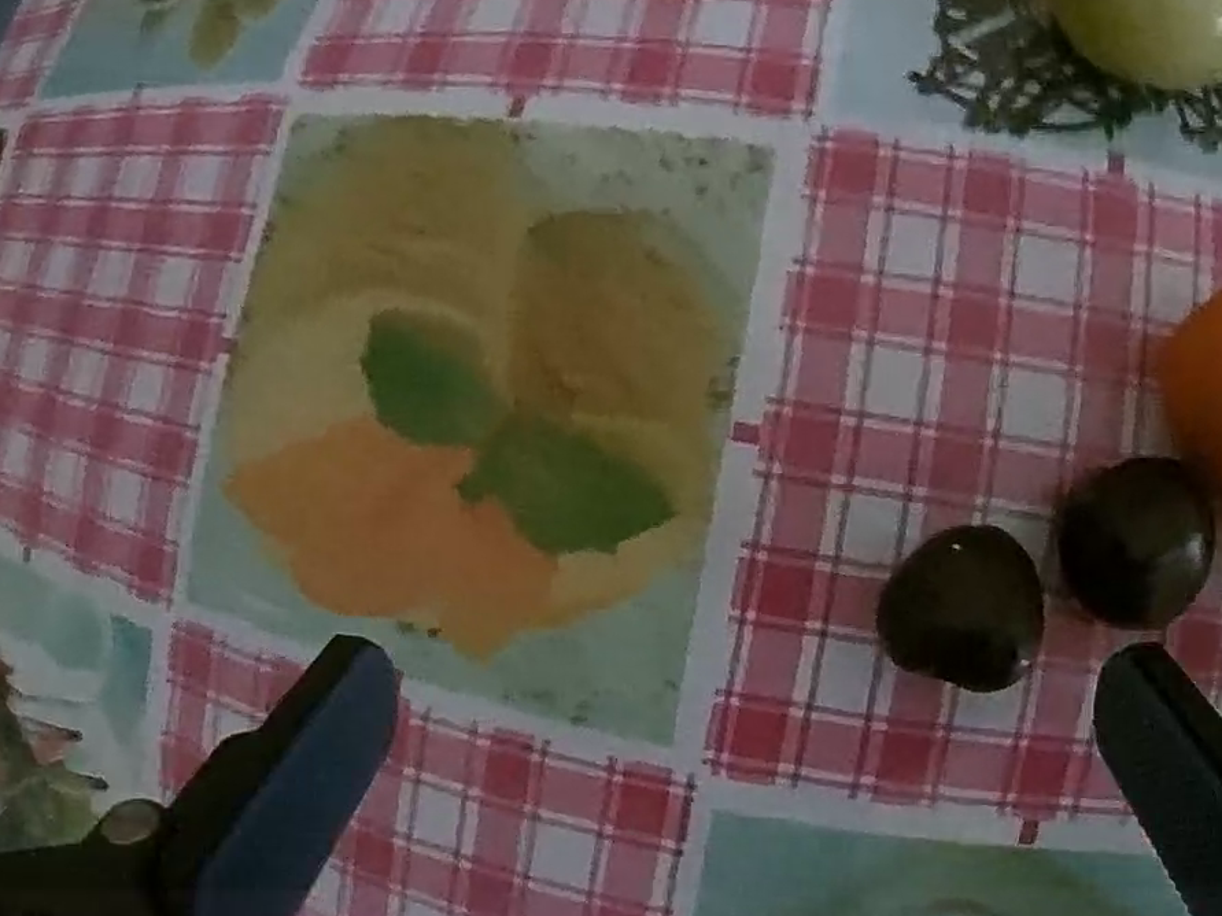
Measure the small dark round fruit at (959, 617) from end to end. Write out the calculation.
Actual size ≈ 2.5 cm
Endpoints: (941, 679), (988, 525)
Size in the image = √((988 − 941)² + (679 − 525)²) = 161 px
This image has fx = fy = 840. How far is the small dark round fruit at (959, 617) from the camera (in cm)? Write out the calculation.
Distance = focal length × actual size / size in the image = 840 × 2.5 / 161 = 13.0 cm
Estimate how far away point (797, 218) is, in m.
0.155
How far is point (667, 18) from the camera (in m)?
0.165
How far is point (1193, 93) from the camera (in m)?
0.152
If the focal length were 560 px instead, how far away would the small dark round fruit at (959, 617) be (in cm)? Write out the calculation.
Distance = focal length × actual size / size in the image = 560 × 2.5 / 161 = 8.7 cm
